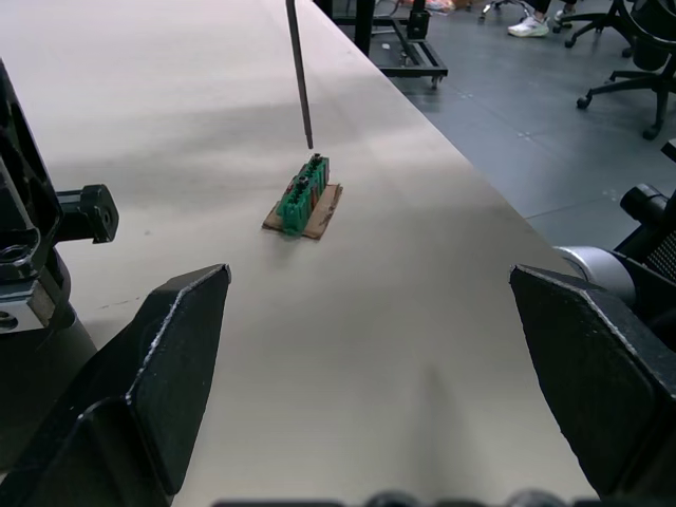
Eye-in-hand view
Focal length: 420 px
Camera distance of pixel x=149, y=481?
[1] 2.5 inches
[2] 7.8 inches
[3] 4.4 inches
[1]
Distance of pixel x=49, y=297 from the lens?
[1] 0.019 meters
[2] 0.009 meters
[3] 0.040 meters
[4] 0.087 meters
[4]
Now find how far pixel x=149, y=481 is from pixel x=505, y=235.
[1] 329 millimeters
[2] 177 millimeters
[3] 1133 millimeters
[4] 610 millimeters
[2]
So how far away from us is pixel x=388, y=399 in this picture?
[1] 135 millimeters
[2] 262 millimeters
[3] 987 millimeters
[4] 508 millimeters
[1]
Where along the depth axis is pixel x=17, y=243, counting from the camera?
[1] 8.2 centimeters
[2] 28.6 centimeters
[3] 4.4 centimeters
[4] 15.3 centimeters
[1]
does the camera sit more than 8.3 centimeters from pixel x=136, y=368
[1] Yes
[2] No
[2]
